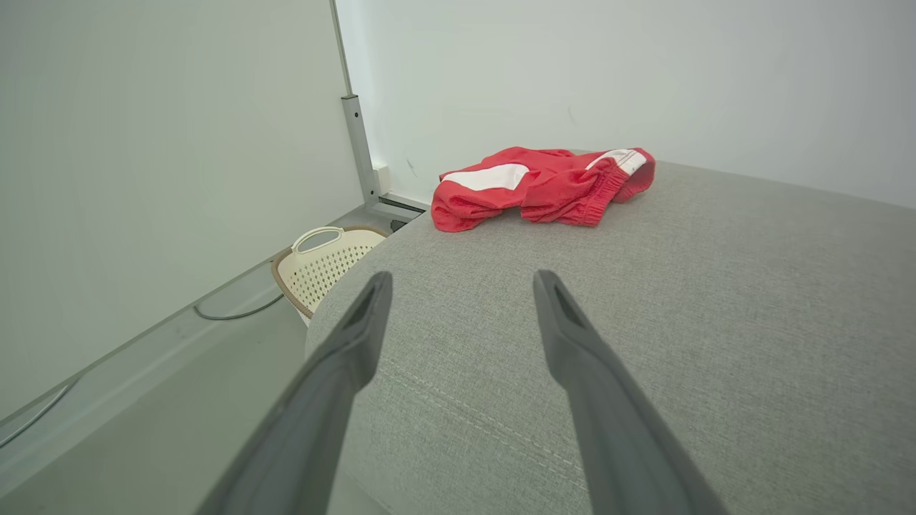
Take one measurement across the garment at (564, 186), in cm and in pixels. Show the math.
Real size: about 23.5 cm
Edge pixels: (435, 191), (650, 183)
Apparent size = sqrt((650 - 435)^2 + (191 - 183)^2) = 215 px
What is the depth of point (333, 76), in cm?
86.1
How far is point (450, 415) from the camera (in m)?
0.229
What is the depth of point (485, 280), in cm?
30.8
